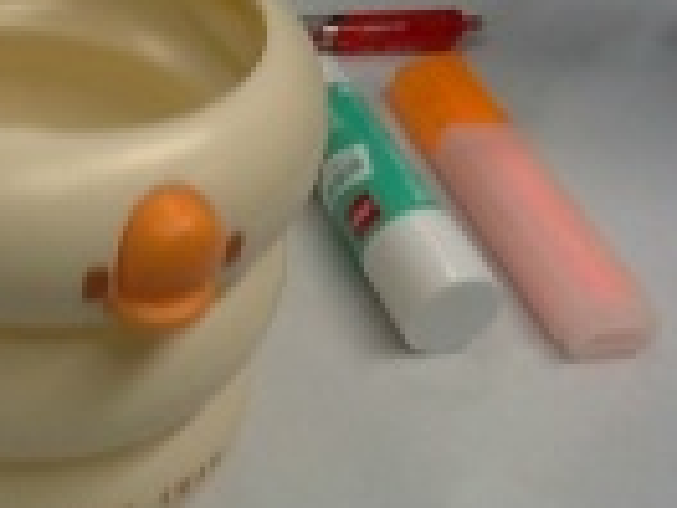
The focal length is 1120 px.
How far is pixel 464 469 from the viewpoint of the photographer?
0.856 ft

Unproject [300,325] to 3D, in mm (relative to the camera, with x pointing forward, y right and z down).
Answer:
(282, -11, 18)

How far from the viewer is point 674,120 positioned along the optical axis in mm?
402

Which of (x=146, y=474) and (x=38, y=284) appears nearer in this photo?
(x=38, y=284)

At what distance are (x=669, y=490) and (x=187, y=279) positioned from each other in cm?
15.6

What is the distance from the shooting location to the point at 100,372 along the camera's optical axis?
17.5 centimetres

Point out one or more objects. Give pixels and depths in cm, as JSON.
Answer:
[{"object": "cup", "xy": [28, 218], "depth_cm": 15.0}]

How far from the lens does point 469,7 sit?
0.432 metres

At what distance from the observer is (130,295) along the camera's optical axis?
15.8 centimetres

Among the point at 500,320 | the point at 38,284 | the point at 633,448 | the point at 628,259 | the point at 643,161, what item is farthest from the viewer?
the point at 643,161

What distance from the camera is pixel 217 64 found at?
0.216 metres

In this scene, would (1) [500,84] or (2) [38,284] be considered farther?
(1) [500,84]

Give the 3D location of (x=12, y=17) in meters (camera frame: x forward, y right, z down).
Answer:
(0.220, -0.067, -0.049)

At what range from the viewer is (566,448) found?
27.4 cm

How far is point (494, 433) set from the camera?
10.69 inches

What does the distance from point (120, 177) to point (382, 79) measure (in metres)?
0.233

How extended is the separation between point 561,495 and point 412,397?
3.8 centimetres

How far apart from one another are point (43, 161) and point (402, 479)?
132 millimetres
